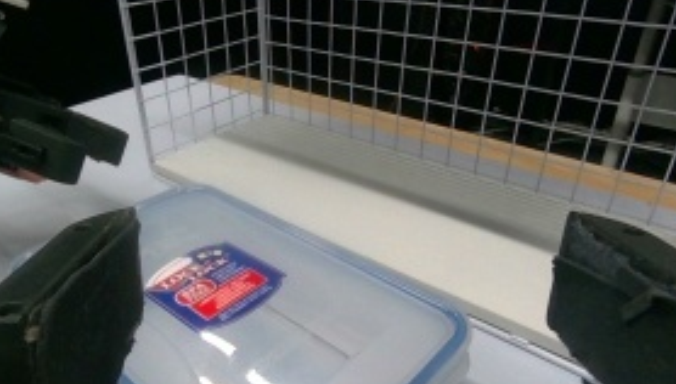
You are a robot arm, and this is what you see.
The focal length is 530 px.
How far off is the container near x=290, y=351 from whoever took this picture? Reply in plain English. -> The container near x=290, y=351 sits about 0.198 m away.
What's the 3D distance the container near x=290, y=351 to point x=32, y=305? Reply in plain English. -> roughly 0.147 m
Which is nearer to us in this shot, point x=110, y=100 or point x=32, y=305? Reply in plain English. -> Point x=32, y=305 is in front.
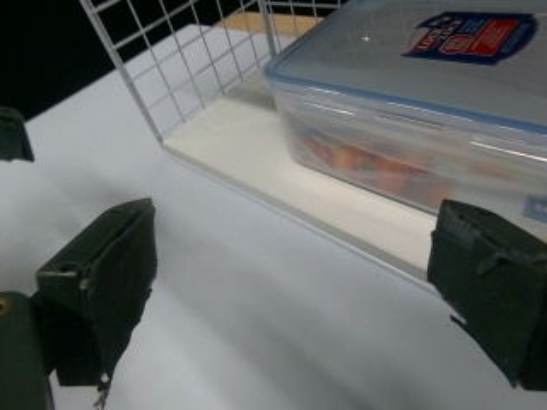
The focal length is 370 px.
How far off is point x=110, y=113 from whoever took this picture? Reply in plain English. -> Point x=110, y=113 sits about 0.407 m away.
What's the 3D distance point x=532, y=60 to point x=322, y=178? Reply in plain English. -> roughly 0.120 m
Which is nearer to us in this shot, the box near x=484, y=110 or point x=76, y=178? Reply in plain English. -> The box near x=484, y=110 is in front.
